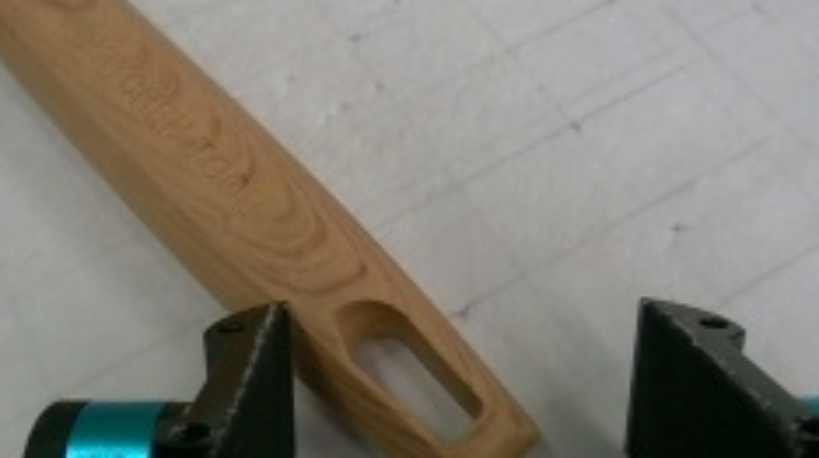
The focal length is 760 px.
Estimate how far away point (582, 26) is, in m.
0.14
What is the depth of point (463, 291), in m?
0.12
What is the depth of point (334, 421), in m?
0.11
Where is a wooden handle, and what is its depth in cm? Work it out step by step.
Position in the image: (243, 215)
Edges: (182, 257), (286, 154)
Size in the image = sqrt((286 - 182)**2 + (257 - 154)**2) = 146 px
Real size ~ 2.1 cm
Depth = focal length * real size / size in the image = 760 * 2.1 / 146 = 10.9 cm
